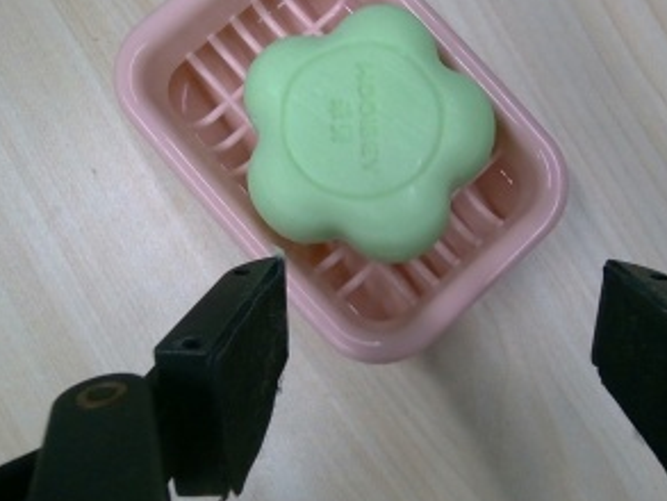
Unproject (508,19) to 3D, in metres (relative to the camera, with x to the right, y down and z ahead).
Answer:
(0.061, -0.081, 0.167)

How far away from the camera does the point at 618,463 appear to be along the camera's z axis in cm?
15.4

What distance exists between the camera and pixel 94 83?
0.184m

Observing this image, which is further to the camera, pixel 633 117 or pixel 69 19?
pixel 69 19

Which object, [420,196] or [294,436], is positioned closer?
[420,196]

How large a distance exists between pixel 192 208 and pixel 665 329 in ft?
0.482

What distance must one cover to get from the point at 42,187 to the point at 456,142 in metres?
0.146

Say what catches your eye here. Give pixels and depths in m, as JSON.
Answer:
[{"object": "pink soap dish", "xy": [208, 58], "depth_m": 0.148}, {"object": "green flower-shaped soap", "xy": [367, 128], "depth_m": 0.117}]

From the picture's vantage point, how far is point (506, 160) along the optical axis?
0.142 metres

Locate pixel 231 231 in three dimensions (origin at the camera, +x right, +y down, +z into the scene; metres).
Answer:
(-0.028, -0.005, 0.141)

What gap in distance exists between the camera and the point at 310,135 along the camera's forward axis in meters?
0.119

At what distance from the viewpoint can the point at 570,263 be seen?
0.160 m

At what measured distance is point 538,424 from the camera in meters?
0.158

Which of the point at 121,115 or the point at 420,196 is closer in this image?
the point at 420,196

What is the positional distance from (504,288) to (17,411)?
0.553 ft

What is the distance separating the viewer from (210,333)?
71 millimetres

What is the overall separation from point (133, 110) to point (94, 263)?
61 millimetres

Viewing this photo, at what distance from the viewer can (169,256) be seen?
176 mm
